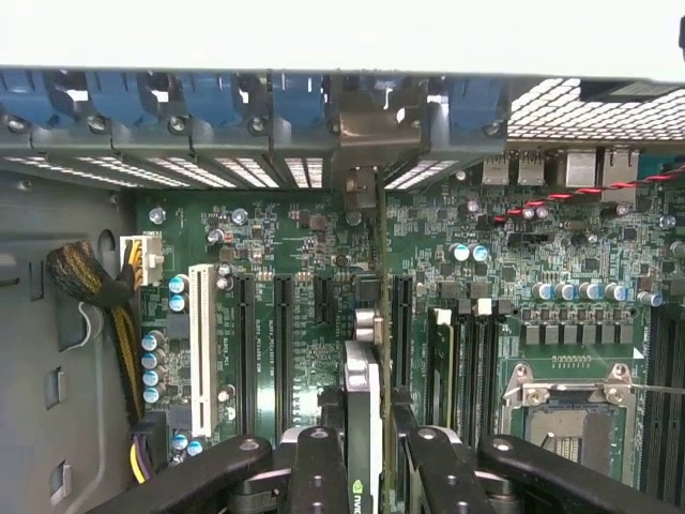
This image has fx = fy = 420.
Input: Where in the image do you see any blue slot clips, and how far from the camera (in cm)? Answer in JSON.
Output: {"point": [301, 101], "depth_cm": 9.8}
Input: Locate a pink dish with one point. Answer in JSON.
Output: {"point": null}
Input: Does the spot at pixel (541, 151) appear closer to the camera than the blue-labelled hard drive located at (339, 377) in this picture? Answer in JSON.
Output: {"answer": null}
